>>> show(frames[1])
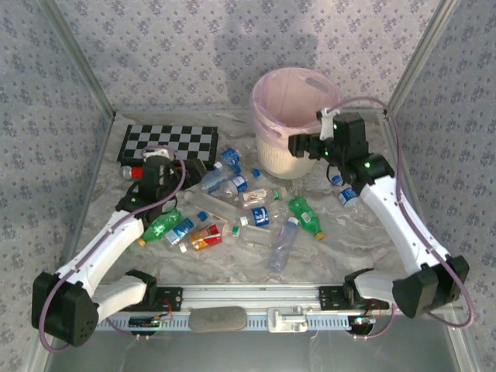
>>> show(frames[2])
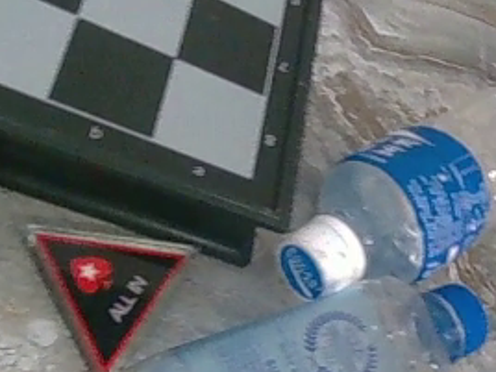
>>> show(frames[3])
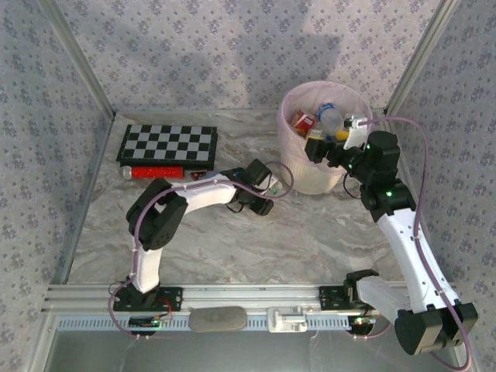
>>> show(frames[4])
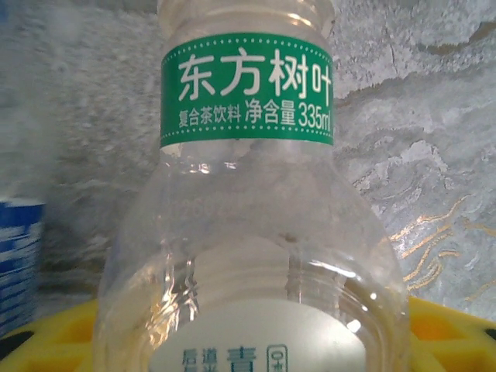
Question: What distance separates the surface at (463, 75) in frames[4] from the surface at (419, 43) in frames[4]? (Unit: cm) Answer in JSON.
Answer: {"answer_cm": 2.2}

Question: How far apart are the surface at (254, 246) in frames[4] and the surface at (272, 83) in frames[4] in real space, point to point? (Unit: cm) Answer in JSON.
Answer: {"answer_cm": 3.9}

